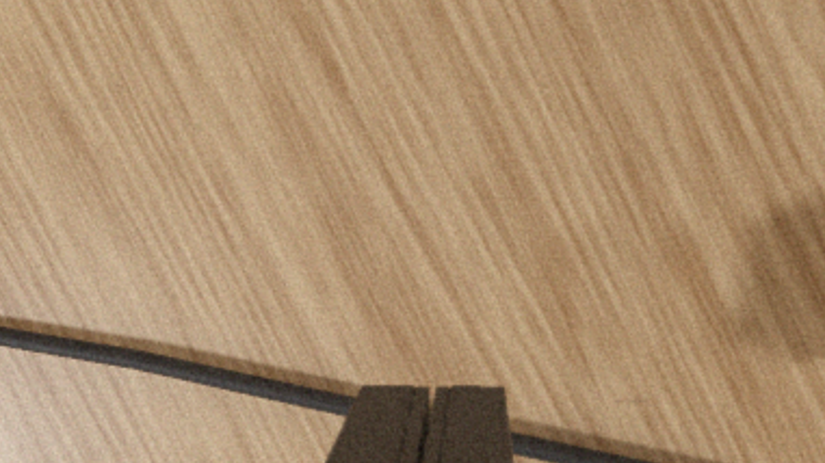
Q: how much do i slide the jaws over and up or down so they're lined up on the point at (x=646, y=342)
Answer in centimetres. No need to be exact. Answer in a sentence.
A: Translate 3 centimeters to the right and 1 centimeter up.
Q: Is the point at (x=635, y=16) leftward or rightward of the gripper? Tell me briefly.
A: Looks like right.
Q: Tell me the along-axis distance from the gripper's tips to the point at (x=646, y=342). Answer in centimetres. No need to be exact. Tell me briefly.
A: Approximately 2 centimeters.
